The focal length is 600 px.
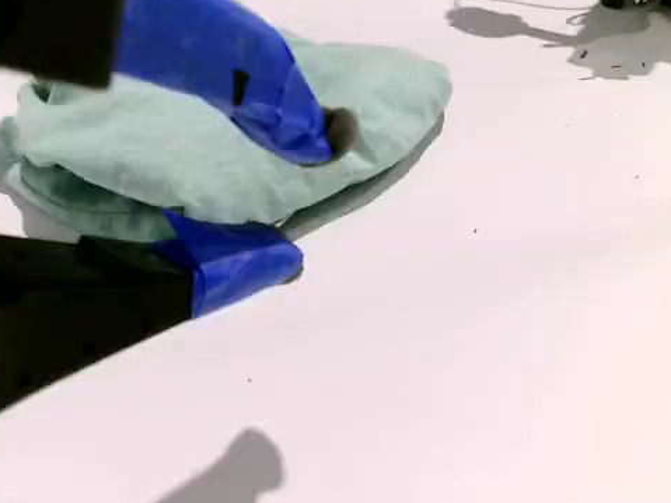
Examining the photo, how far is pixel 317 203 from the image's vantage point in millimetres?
225

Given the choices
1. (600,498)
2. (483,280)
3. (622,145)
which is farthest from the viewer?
(622,145)

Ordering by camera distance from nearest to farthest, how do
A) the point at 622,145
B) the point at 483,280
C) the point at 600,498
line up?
the point at 600,498, the point at 483,280, the point at 622,145

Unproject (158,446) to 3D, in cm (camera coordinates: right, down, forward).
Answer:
(-4.2, 5.1, 14.3)

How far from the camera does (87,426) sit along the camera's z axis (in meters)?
0.148

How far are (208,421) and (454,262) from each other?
97 mm

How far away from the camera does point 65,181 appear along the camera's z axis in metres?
0.210

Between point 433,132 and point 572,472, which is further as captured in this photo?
point 433,132

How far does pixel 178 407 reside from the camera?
15.2 centimetres

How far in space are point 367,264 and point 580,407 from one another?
7.9cm

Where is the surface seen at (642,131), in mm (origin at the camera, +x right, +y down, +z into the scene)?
(140, -60, 278)

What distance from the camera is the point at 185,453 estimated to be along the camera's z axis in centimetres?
14.2

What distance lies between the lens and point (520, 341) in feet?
0.563

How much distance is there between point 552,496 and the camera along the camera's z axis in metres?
0.134

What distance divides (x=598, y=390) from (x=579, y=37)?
294 millimetres

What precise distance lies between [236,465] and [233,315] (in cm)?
5.2

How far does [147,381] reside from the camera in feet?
0.519

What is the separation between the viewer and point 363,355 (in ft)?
0.545

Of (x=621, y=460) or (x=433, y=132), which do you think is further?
(x=433, y=132)

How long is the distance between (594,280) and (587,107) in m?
0.141

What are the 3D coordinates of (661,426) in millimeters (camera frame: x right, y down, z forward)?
(82, 48, 150)

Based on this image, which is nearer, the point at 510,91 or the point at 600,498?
the point at 600,498

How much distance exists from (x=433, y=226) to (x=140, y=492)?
0.435 ft
